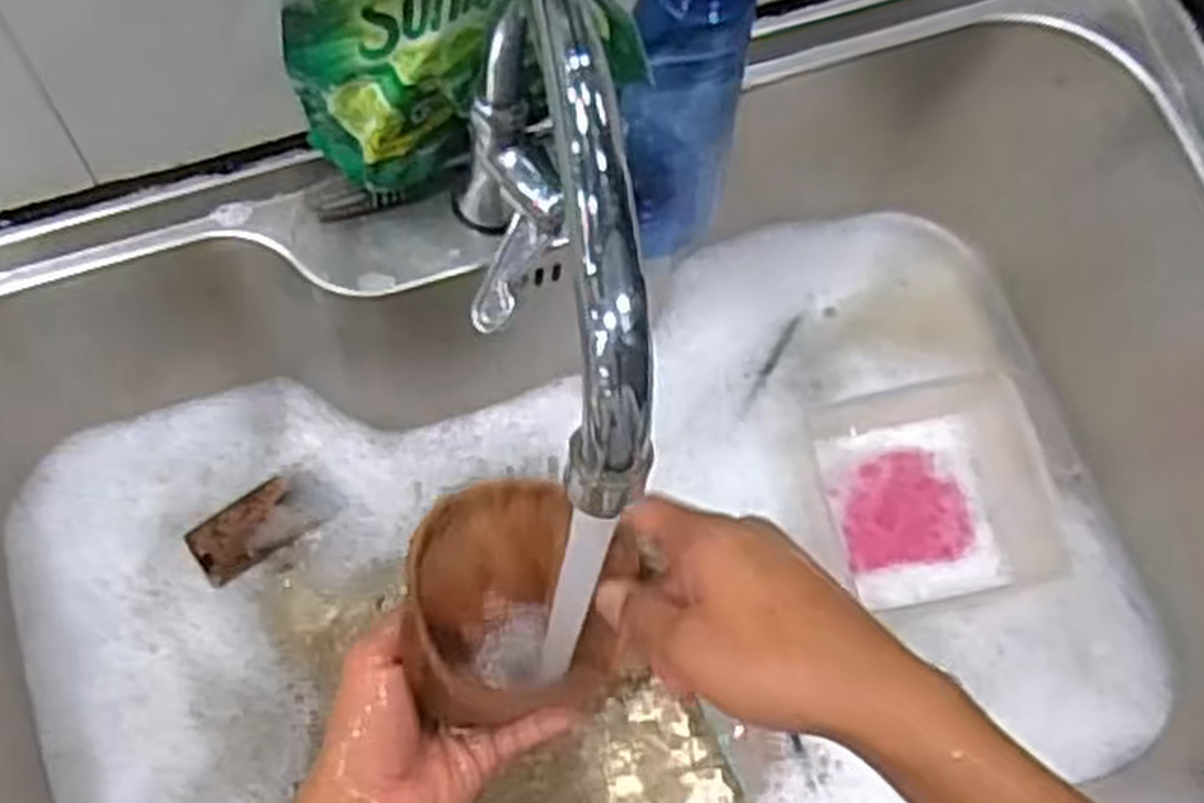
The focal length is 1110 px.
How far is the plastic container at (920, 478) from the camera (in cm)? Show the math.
Opposite edges: (823, 514), (1051, 473)
Actual size: about 14.8 cm
Size in the image = sqrt((1051 - 823)^2 + (514 - 473)^2) = 232 px
Distance from the camera = focal length * actual size / size in the image = 1110 * 14.8 / 232 = 70.8 cm
